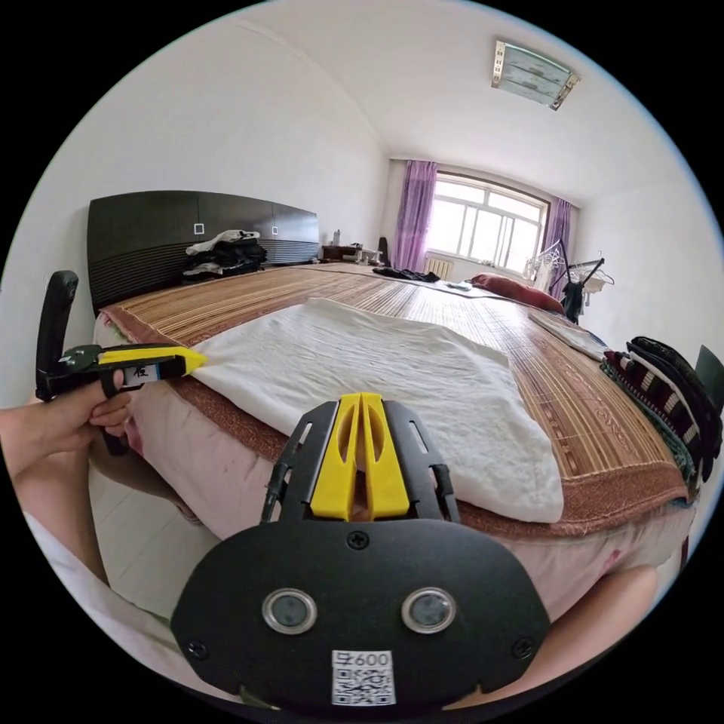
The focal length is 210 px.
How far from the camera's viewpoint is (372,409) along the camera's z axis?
0.10m

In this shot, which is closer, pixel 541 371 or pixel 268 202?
pixel 541 371

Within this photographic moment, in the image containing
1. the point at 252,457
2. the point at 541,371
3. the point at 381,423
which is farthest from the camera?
the point at 541,371

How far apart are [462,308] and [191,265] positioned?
132.5 centimetres

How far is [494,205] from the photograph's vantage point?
277.6 cm

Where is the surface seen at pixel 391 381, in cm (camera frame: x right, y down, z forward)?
(3.4, 1.1, 24.1)

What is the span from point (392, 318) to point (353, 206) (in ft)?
10.30

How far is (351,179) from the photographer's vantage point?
2.24 meters

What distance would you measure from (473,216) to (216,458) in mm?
4707

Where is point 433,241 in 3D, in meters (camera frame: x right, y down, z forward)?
(1.389, -2.496, 3.548)

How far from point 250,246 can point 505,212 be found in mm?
4403

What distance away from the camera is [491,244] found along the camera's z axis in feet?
10.42

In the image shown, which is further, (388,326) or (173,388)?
(388,326)

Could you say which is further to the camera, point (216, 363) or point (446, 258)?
point (446, 258)

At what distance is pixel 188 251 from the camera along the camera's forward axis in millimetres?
813

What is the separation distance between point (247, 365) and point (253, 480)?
13.8 cm

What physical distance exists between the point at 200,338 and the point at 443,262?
4319 millimetres

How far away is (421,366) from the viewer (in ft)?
0.91

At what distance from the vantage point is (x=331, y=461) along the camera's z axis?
76mm

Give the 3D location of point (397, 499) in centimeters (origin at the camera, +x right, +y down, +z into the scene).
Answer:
(1.2, 4.1, 6.1)

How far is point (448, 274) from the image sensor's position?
144.96 inches

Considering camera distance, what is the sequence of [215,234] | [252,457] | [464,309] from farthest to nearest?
[215,234] → [464,309] → [252,457]

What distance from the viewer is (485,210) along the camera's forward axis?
2.89 m
